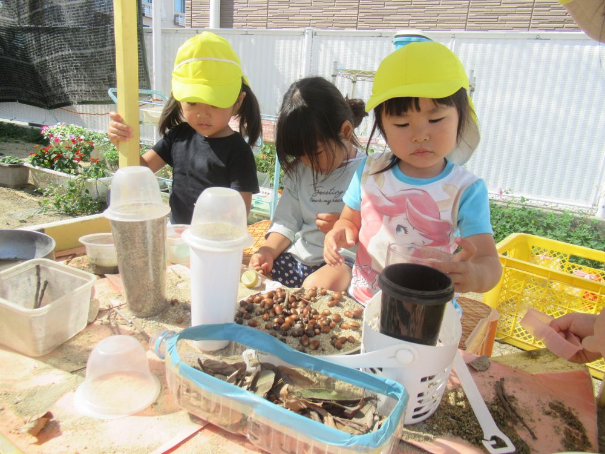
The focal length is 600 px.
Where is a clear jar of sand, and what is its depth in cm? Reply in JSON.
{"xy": [140, 238], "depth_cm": 84.3}
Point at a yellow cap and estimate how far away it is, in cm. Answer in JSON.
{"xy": [426, 82], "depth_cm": 84.5}
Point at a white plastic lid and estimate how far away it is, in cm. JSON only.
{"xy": [117, 379], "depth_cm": 73.7}
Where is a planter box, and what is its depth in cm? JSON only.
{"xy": [63, 178], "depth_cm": 293.7}
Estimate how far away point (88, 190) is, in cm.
281.2
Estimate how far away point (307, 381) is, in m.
0.695
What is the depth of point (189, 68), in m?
1.113
